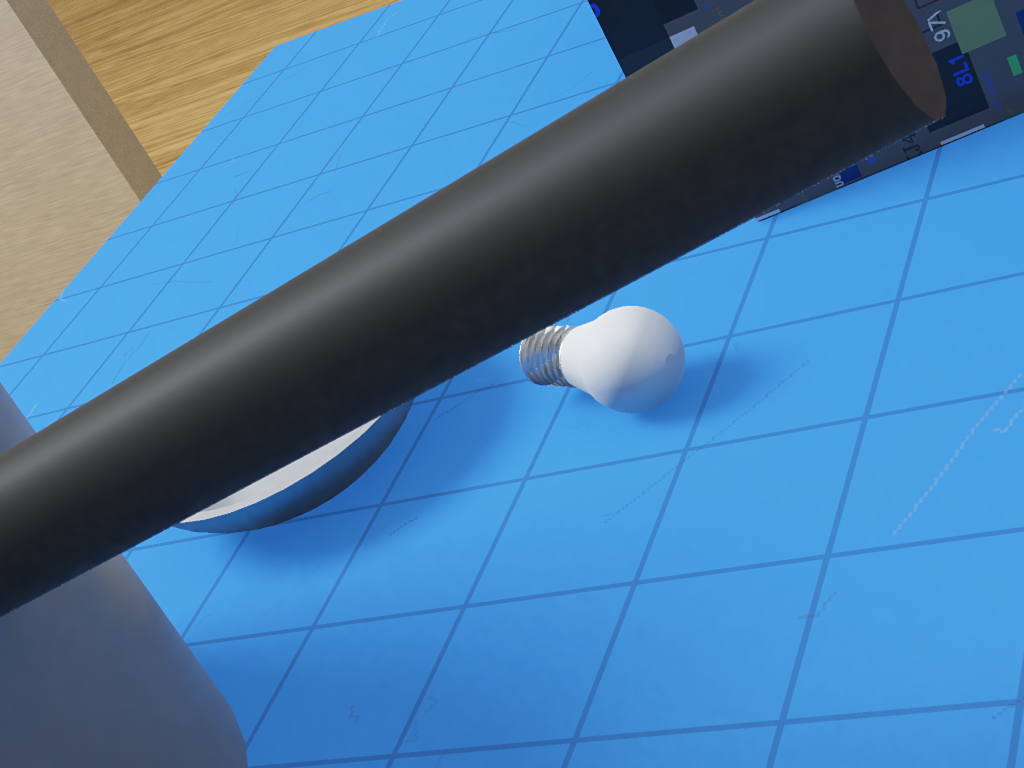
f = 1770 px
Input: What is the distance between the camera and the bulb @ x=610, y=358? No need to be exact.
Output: About 15 inches
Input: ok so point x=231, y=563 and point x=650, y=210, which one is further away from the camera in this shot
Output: Point x=231, y=563
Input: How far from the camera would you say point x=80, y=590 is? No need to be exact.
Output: About 12 inches
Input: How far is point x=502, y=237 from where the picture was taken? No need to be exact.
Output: About 8 inches
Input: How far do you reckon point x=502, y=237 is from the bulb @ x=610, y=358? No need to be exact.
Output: About 6 inches
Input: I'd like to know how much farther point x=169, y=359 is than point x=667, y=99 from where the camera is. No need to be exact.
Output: About 2 inches
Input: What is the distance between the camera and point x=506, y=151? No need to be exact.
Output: About 9 inches
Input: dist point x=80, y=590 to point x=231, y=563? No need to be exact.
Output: About 4 inches
